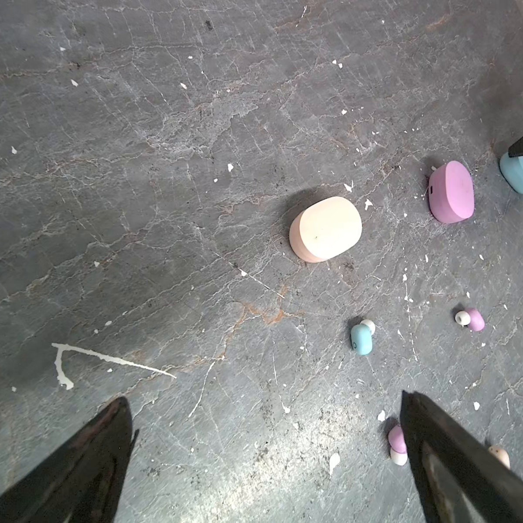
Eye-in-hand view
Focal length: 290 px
**gripper aperture needed for the lilac case?**
About 0.045 metres.

